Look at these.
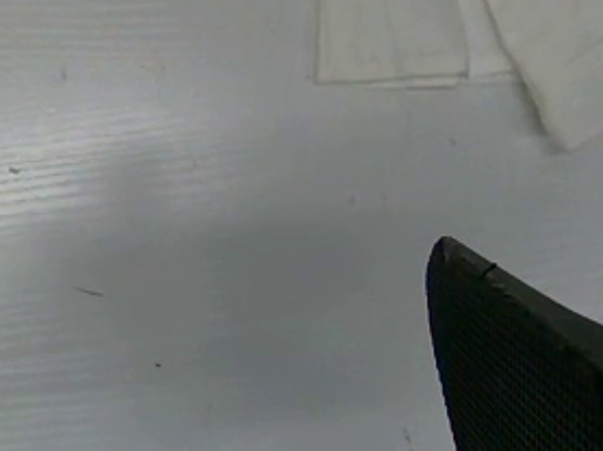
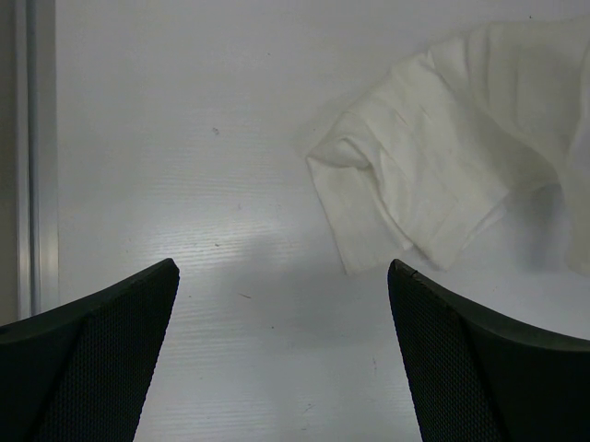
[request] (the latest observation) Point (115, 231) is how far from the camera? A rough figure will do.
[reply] 14 inches
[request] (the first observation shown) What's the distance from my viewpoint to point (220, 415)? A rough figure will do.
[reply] 14 inches
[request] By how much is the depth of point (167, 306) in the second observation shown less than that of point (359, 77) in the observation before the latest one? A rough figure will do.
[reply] 9 inches
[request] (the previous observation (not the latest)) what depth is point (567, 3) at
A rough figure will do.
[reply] 15 inches
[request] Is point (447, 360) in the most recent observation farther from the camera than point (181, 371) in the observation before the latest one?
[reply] No
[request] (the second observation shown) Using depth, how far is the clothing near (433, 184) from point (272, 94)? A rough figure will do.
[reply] 8 inches
